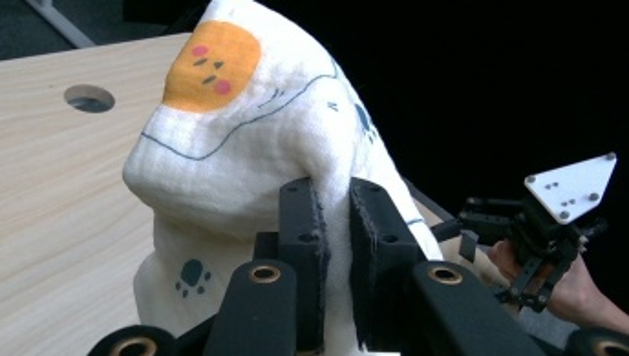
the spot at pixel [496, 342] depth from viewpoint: 0.055 metres
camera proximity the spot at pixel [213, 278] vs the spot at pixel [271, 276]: The spot at pixel [271, 276]
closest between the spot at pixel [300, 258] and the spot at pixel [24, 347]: The spot at pixel [300, 258]
